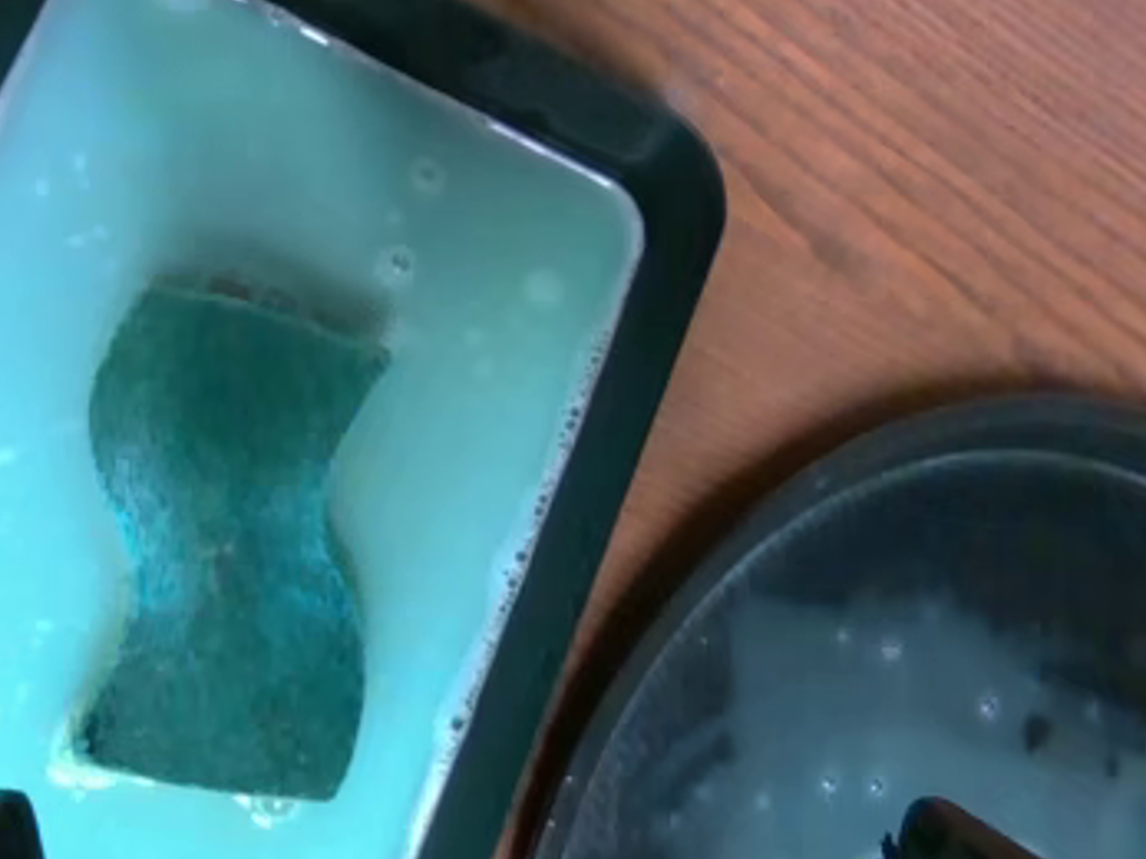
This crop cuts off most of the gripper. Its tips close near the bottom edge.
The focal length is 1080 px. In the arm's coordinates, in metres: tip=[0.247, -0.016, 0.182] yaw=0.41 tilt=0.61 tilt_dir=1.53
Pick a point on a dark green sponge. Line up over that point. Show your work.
Dark green sponge: pixel (236, 384)
Spot straight below the gripper: (257, 675)
Error right in the picture ≈ -0.007 m
Error up in the picture ≈ 0.067 m
Picture right, in the arm's axes = (cos(yaw), sin(yaw)) = (cos(0.41), sin(0.41)) = (0.917, 0.399)
Picture up, in the arm's axes = (-sin(yaw), cos(yaw)) = (-0.399, 0.917)
Move = error right × picture right + error up × picture up = -0.007 × (0.917, 0.399) + 0.067 × (-0.399, 0.917) = (-0.033, 0.059) m
Goal = tip + move = (0.247, -0.016) + (-0.033, 0.059) = (0.214, 0.043) m
Distance to move = √((-0.033)² + 0.059²) = 0.068 m
Lined up before moving (within 0.02 m)? 0.068 ≥ 0.02, so no
